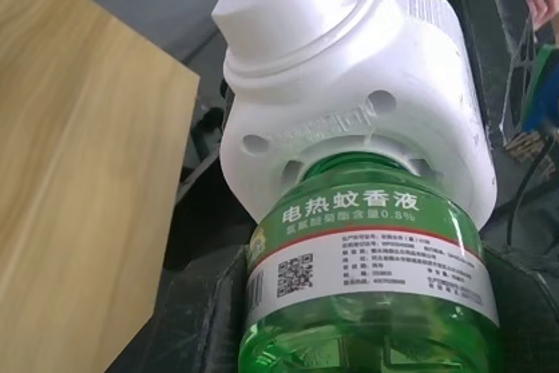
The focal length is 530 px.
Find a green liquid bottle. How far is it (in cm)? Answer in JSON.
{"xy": [371, 302], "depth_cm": 7.1}
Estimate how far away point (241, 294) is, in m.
0.083
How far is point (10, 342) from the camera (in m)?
0.310
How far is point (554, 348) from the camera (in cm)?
6.6
